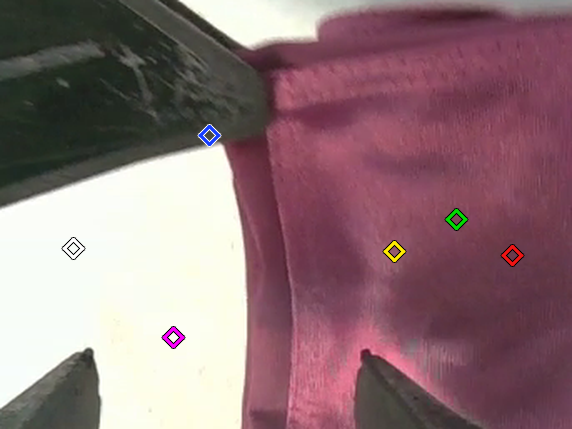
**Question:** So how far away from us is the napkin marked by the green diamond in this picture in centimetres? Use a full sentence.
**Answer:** The z-distance from the camera to the napkin marked by the green diamond is 15.2 cm.

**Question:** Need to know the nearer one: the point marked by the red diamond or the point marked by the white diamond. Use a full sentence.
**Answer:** Checking the point marked by the red diamond against the point marked by the white diamond, the one with less depth is the point marked by the red diamond.

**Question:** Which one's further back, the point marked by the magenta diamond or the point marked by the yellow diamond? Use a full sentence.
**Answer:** From the camera's viewpoint, the farther of the point marked by the magenta diamond and the point marked by the yellow diamond is the point marked by the magenta diamond.

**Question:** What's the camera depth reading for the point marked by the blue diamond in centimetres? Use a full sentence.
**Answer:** The camera sees the point marked by the blue diamond at a depth of 15.2 cm.

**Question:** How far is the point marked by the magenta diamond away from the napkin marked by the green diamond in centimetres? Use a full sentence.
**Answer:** The estimated distance from the napkin marked by the green diamond to the point marked by the magenta diamond is 11.6 cm.

